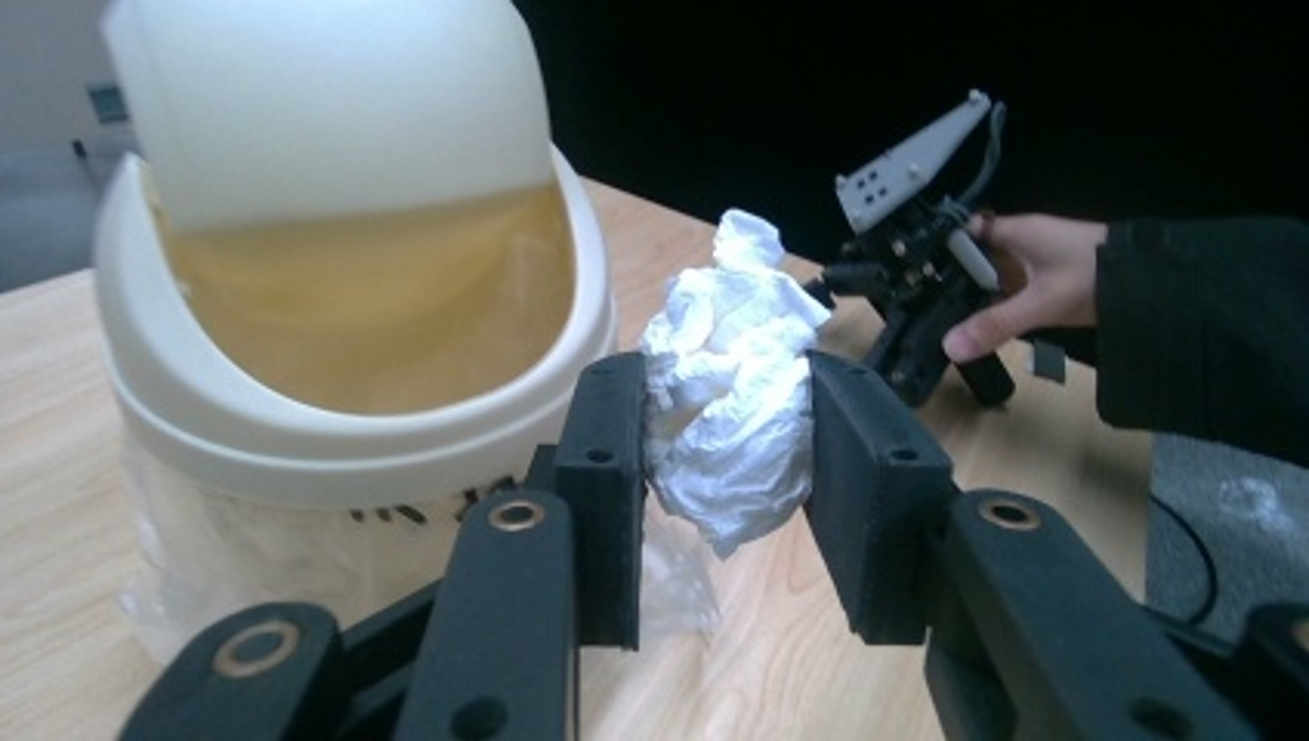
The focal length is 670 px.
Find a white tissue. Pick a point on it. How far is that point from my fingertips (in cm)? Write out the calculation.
Where the fingertips would meet: at (715, 409), depth ≈ 11.2 cm
White tissue: at (730, 334), depth ≈ 10.1 cm
Forward = object depth - fingertip depth = 10.1 - 11.2 = -1.1 cm
Right of the fingertips ≈ 0.1 cm
Down from the fingertips ≈ -1.2 cm
Total distance = √(forward² + right² + down²) = √((-1.1)² + 0.1² + (-1.2)²) = 1.6 cm
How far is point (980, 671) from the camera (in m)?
0.067
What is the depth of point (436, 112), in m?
0.157
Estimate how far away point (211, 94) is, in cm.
13.6
